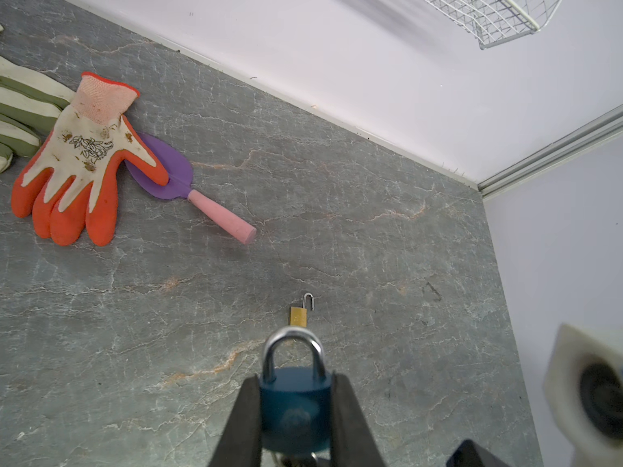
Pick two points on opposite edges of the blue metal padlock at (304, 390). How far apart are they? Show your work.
True size ≈ 2.1 cm
Endpoints: (260, 390), (330, 390)
Apparent size = 330 − 260 = 70 px
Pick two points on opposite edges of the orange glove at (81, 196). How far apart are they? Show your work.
True size ≈ 15.5 cm
Endpoints: (54, 241), (128, 122)
Apparent size = √((128 − 54)² + (241 − 122)²) = 140 px
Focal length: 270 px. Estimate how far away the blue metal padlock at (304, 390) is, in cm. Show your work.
Depth = focal length × true size ÷ apparent size = 270 × 2.1 ÷ 70 = 8.1 cm
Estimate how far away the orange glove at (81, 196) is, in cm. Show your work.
Depth = focal length × true size ÷ apparent size = 270 × 15.5 ÷ 140 = 29.9 cm
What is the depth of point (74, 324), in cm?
28.7
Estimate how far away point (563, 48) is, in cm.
45.4
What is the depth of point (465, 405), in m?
0.465
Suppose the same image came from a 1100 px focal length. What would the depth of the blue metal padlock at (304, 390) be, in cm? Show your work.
Depth = focal length × true size ÷ apparent size = 1100 × 2.1 ÷ 70 = 33.0 cm
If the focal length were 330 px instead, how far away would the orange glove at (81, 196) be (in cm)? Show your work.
Depth = focal length × true size ÷ apparent size = 330 × 15.5 ÷ 140 = 36.5 cm
